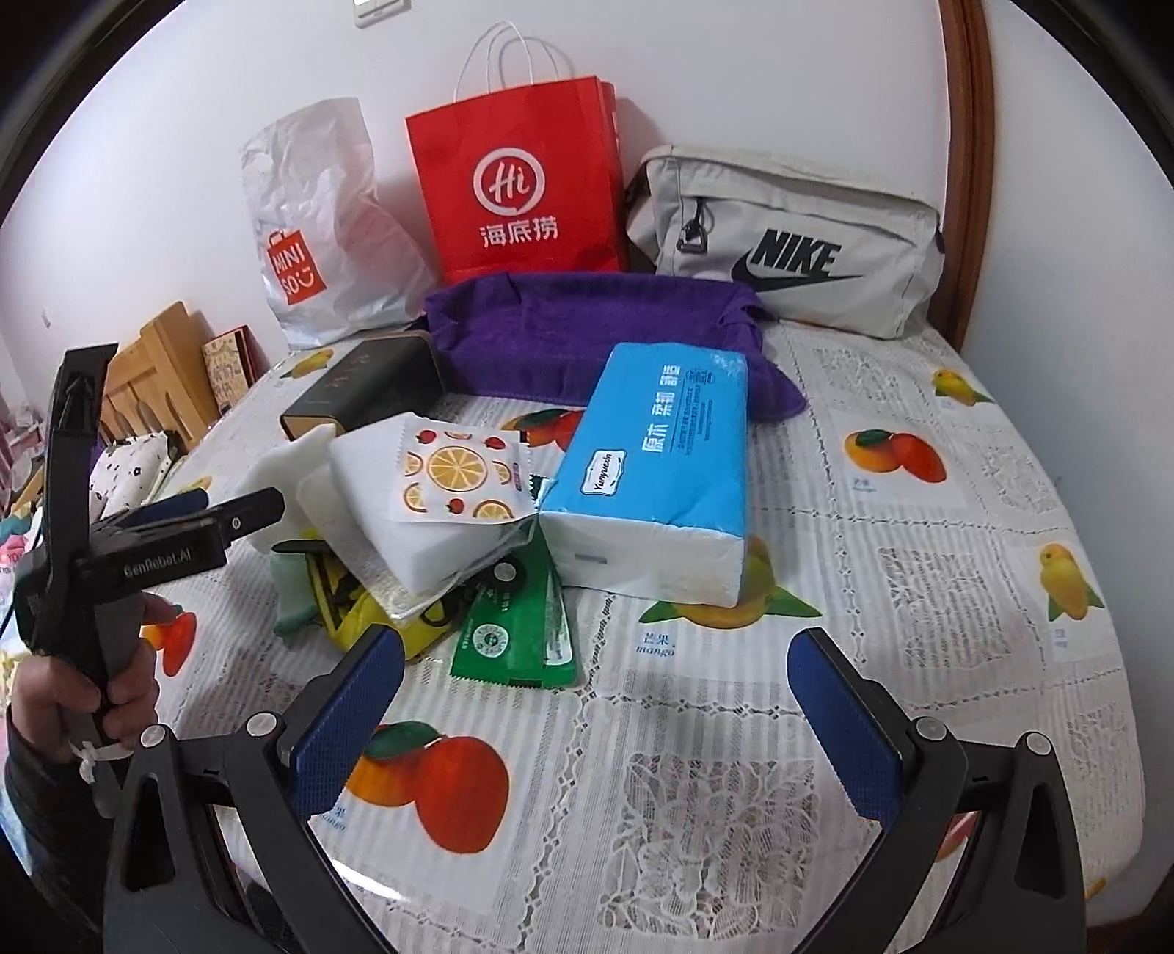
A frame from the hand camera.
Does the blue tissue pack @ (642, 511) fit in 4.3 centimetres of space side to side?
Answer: No.
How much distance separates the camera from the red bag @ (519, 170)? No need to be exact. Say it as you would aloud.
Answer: Forty centimetres.
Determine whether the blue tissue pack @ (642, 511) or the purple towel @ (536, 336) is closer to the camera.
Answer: The blue tissue pack.
